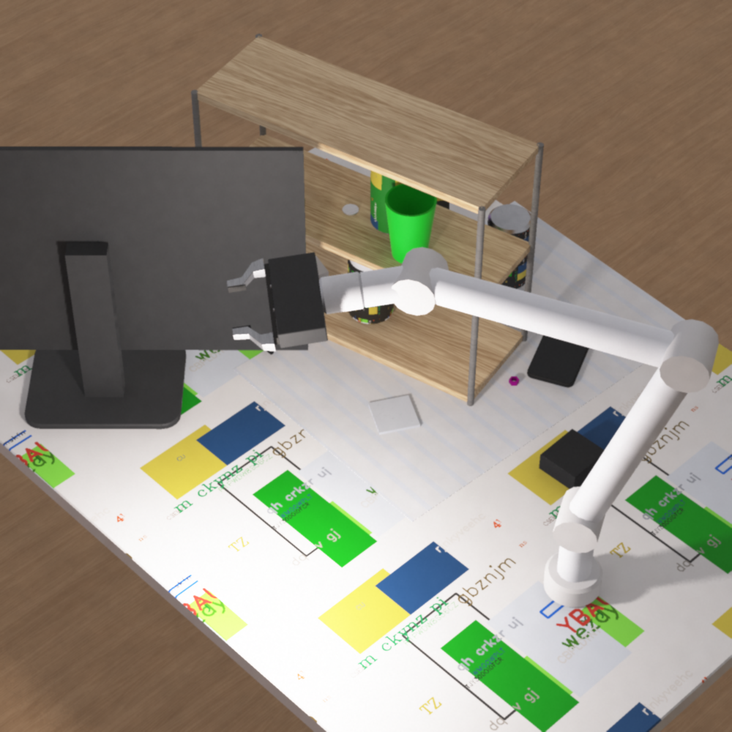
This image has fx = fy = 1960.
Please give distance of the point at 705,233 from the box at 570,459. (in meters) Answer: 1.48 m
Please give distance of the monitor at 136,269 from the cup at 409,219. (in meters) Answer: 0.37 m
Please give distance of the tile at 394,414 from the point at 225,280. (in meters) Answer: 0.31 m
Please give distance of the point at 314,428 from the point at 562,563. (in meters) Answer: 0.44 m
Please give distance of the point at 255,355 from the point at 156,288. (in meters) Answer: 0.24 m
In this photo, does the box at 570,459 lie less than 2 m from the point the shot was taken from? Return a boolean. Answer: false
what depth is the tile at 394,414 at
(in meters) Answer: 2.76 m
